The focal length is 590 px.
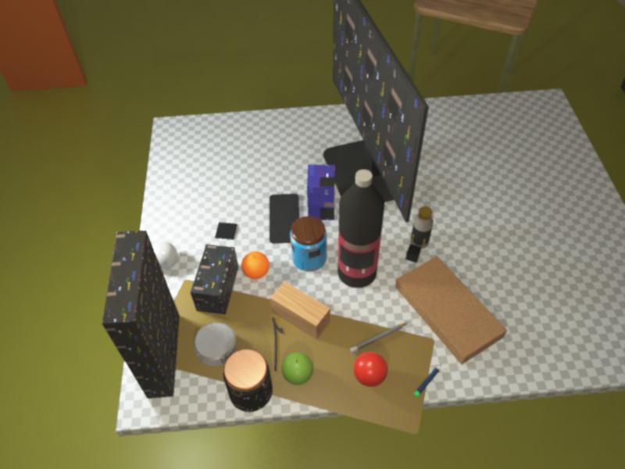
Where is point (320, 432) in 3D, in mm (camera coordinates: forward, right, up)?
(1727, 24, -580)

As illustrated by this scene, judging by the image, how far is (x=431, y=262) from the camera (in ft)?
4.26

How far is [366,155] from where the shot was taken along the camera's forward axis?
1.48m

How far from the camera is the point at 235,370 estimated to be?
42.07 inches

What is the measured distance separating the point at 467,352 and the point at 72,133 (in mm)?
2043

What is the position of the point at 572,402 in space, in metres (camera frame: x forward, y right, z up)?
(1.767, 0.778, -0.504)

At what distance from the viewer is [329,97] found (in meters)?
2.66

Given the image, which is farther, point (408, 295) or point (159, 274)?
point (408, 295)

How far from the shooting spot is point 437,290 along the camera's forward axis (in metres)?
1.25

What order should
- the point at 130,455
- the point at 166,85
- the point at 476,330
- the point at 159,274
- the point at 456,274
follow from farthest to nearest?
1. the point at 166,85
2. the point at 130,455
3. the point at 456,274
4. the point at 476,330
5. the point at 159,274

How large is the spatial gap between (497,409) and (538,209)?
670 mm

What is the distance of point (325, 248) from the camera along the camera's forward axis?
129.3 cm

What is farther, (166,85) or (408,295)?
(166,85)

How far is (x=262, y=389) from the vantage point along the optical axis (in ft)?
3.52

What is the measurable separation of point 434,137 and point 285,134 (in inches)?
15.88

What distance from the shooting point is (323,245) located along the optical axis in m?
1.27

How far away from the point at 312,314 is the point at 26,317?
125.4cm
